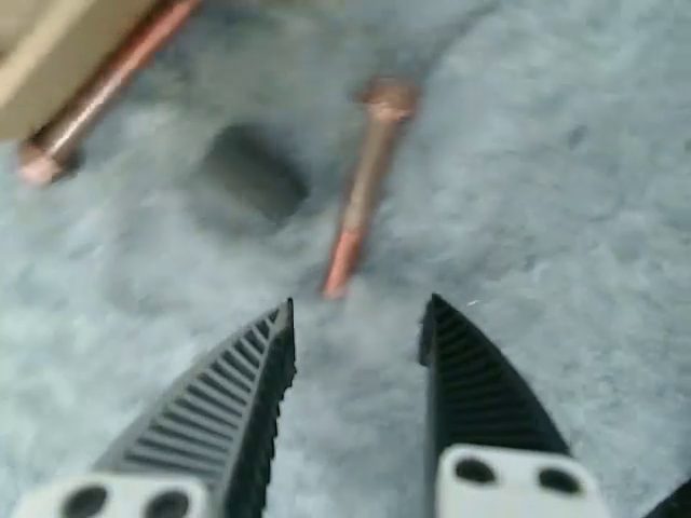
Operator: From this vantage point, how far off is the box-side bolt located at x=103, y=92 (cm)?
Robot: around 16.5 centimeters
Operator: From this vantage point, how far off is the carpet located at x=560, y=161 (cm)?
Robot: around 16.3 centimeters
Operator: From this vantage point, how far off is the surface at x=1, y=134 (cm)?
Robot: around 14.8 centimeters
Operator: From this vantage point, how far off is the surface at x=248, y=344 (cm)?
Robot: around 11.0 centimeters
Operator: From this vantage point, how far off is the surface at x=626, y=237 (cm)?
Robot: around 16.7 centimeters
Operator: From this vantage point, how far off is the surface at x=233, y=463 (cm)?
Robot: around 8.0 centimeters
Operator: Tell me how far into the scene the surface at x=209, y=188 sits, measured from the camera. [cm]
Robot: around 17.7 centimeters
